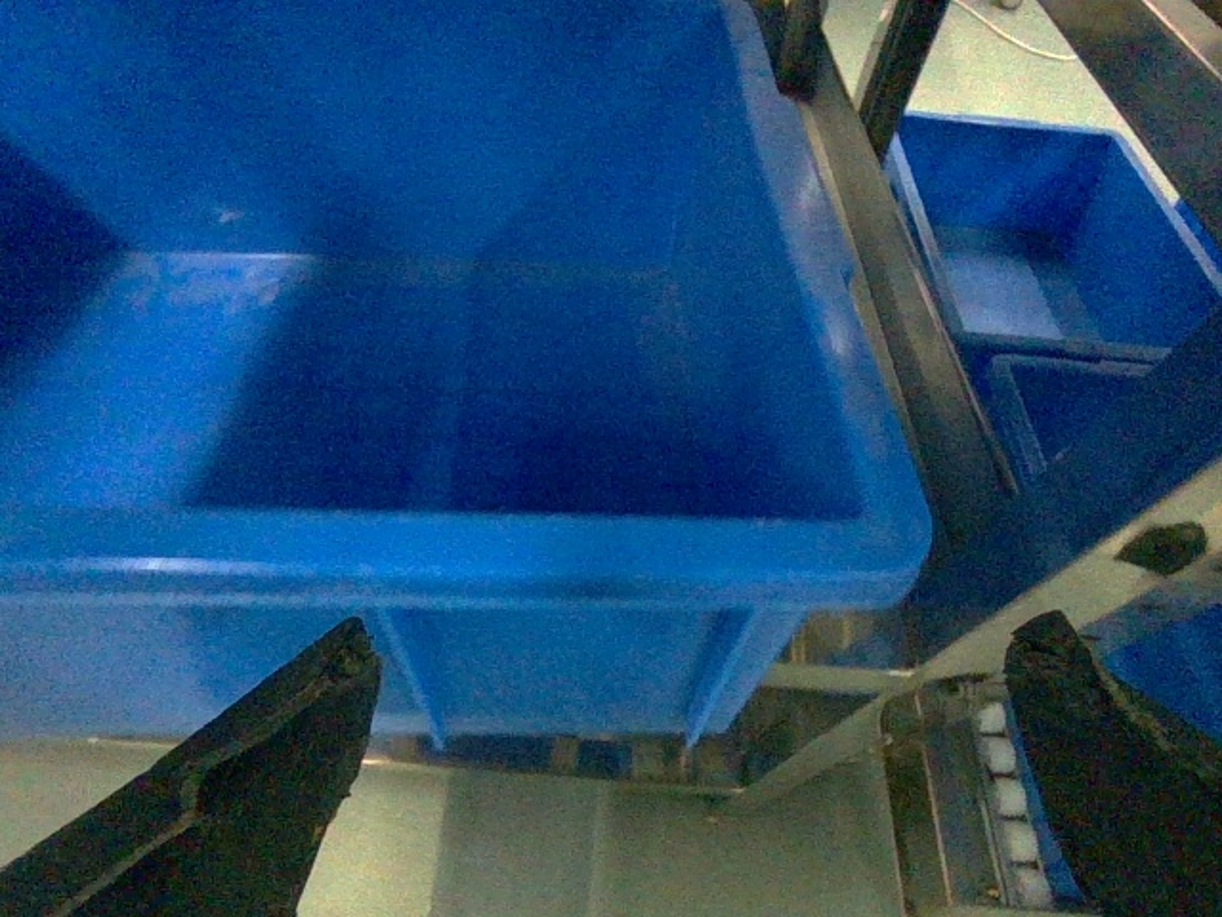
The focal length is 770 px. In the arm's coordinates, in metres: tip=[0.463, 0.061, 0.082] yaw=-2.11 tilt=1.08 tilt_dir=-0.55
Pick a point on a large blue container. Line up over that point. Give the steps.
Large blue container: at (480, 558)
Going straight down, the gripper lands at: (633, 841)
Offset right in the picture ≈ -0.040 m
Offset up in the picture ≈ 0.038 m
Picture right, in the arm's axes = (cos(yaw), sin(yaw)) = (cos(-2.11), sin(-2.11)) = (-0.513, -0.858)
Picture up, in the arm's axes = (-sin(yaw), cos(yaw)) = (0.858, -0.513)
Move = offset right * picture right + offset up * picture up = -0.040 * (-0.513, -0.858) + 0.038 * (0.858, -0.513) = (0.053, 0.015) m
New position = tip + move = (0.463, 0.061) + (0.053, 0.015) = (0.516, 0.076) m
Length of the move = sqrt(0.053^2 + 0.015^2) = 0.055 m
Lined up to begin with (within 0.02 m)? 0.055 >= 0.02, so no
